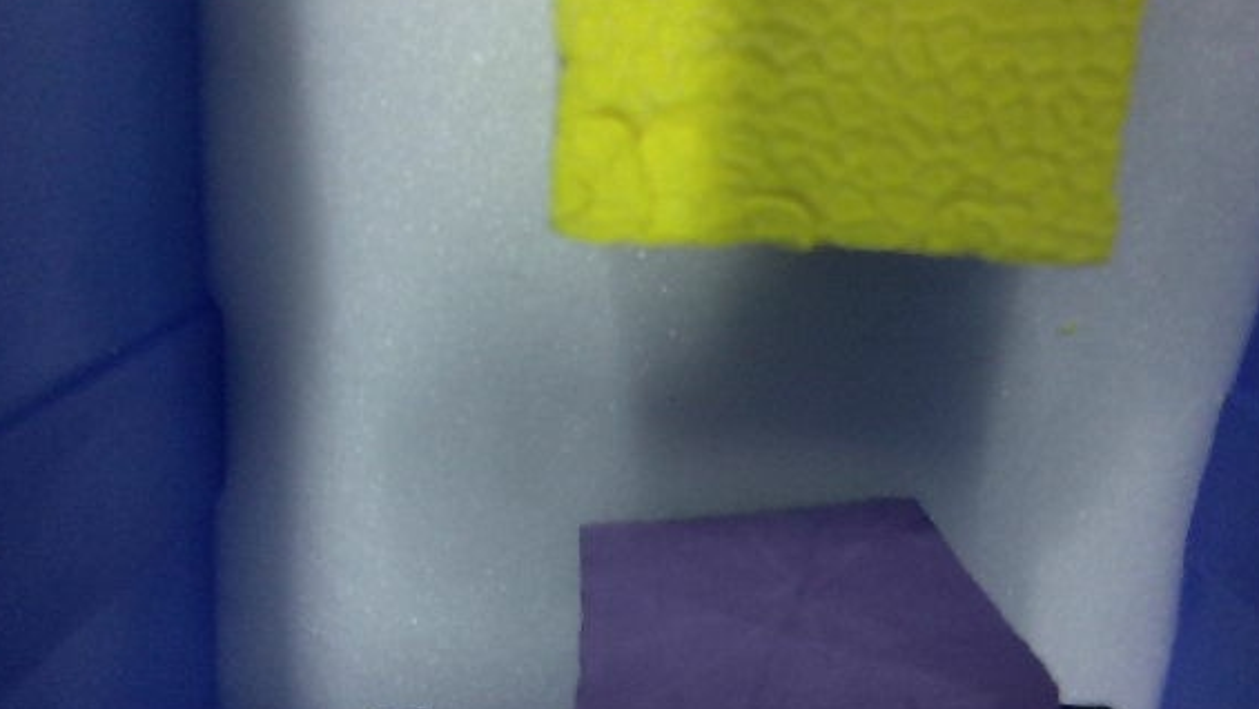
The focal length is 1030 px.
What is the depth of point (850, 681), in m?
0.129
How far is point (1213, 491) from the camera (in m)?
0.176
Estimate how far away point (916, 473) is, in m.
0.181
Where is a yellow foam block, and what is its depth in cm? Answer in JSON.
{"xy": [859, 39], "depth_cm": 9.8}
